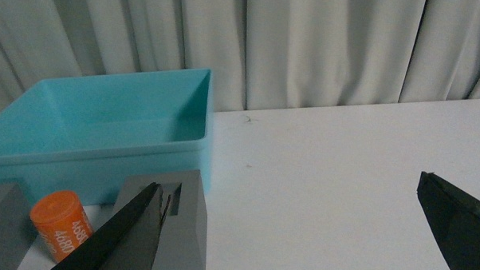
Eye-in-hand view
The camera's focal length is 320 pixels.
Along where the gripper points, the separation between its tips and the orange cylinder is 15 centimetres.
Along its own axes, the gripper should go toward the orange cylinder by 21 centimetres left and 18 centimetres down.
